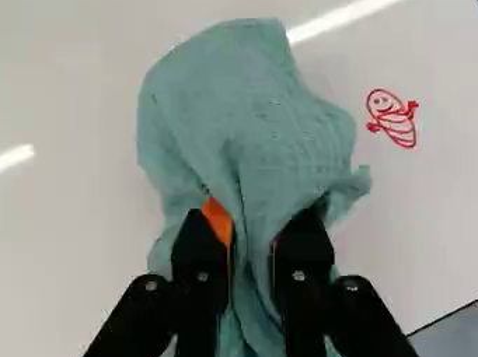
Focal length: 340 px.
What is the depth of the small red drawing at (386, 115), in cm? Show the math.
Actual size: about 4.4 cm
Opposite edges: (367, 108), (414, 126)
Apparent size = sqrt((414 - 367)^2 + (126 - 108)^2) = 50 px
Distance from the camera = focal length * actual size / apparent size = 340 * 4.4 / 50 = 29.9 cm
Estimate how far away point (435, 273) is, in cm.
27.3
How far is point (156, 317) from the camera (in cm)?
11.7
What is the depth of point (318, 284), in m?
0.116
